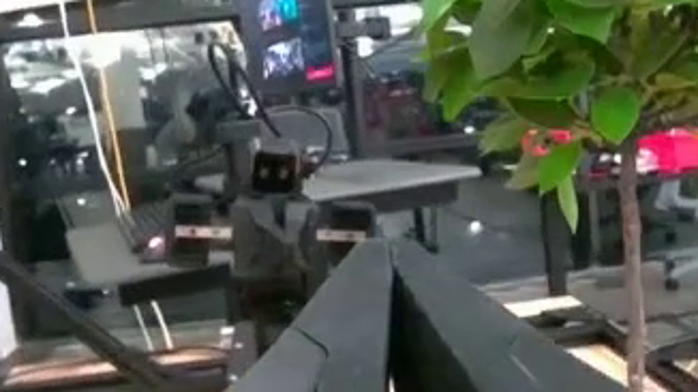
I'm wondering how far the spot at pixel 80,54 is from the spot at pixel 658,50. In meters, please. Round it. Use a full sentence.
The straight-line distance between the spot at pixel 658,50 and the spot at pixel 80,54 is 3.9 m.
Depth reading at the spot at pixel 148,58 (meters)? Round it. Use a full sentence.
The spot at pixel 148,58 appears at a camera distance of 3.8 m.
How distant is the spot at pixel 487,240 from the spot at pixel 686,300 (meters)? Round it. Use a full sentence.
Measured in 3D, the distance from the spot at pixel 686,300 to the spot at pixel 487,240 is 1.0 m.
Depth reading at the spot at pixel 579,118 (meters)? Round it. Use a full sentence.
Seen from the camera, the spot at pixel 579,118 lies at a depth of 0.3 m.
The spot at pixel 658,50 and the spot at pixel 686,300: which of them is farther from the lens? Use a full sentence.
Between the spot at pixel 658,50 and the spot at pixel 686,300, the greater distance from the camera belongs to the spot at pixel 686,300.
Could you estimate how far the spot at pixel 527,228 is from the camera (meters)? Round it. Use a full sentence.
Looking through the camera, the spot at pixel 527,228 is about 3.8 m away.
